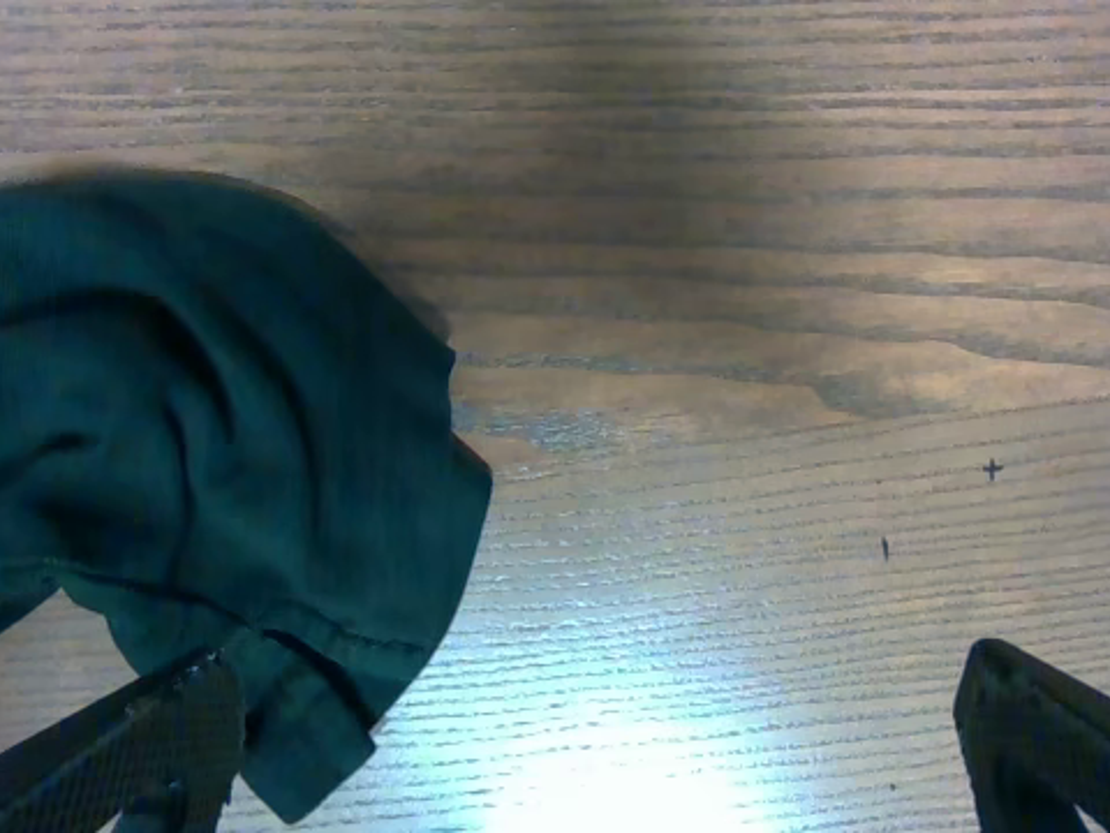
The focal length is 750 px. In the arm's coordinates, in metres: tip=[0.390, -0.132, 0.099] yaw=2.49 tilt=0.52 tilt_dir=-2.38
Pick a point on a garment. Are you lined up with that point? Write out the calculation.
Garment: at (144, 382)
Spot straight below the gripper: (545, 566)
Gap right in the picture ≈ -0.092 m
Gap up in the picture ≈ 0.045 m
Picture right, in the arm's axes = (cos(yaw), sin(yaw)) = (cos(2.49), sin(2.49)) = (-0.795, 0.606)
Picture up, in the arm's axes = (-sin(yaw), cos(yaw)) = (-0.606, -0.795)
Move = gap right * picture right + gap up * picture up = -0.092 * (-0.795, 0.606) + 0.045 * (-0.606, -0.795) = (0.046, -0.092) m
Goal = tip + move = (0.390, -0.132) + (0.046, -0.092) = (0.436, -0.224) m
Length of the move = sqrt(0.046^2 + (-0.092)^2) = 0.103 m
Lined up (within 0.02 m)? 0.103 >= 0.02, so no
